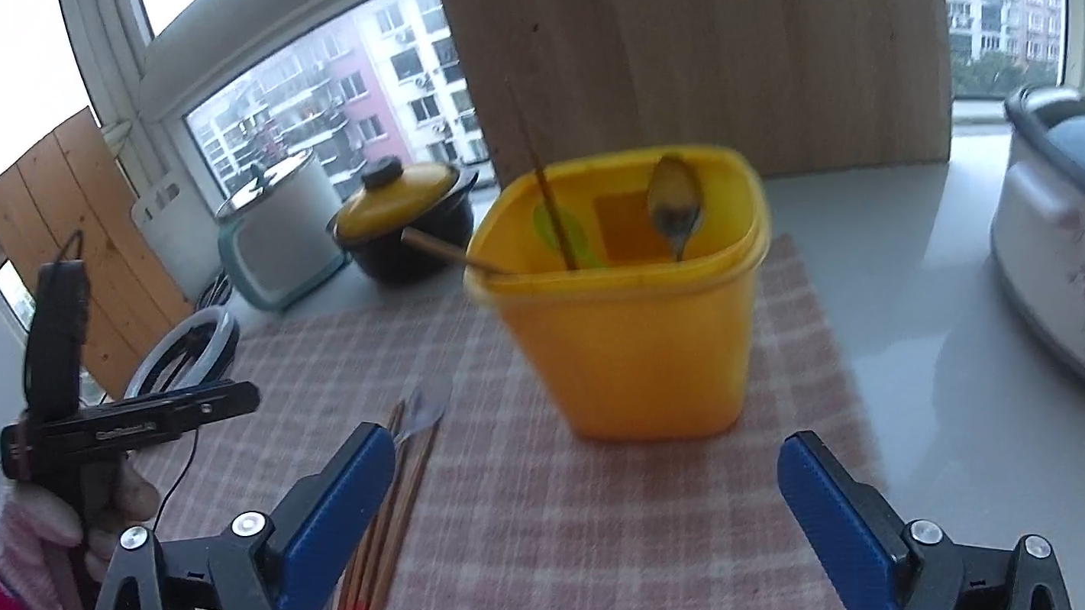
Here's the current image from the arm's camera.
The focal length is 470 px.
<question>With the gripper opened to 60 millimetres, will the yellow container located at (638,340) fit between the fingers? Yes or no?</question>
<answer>No.</answer>
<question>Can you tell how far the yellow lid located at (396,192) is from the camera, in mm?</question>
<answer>Its depth is about 461 millimetres.</answer>
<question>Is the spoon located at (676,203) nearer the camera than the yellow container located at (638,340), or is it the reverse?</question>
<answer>The yellow container, by the look of it.</answer>
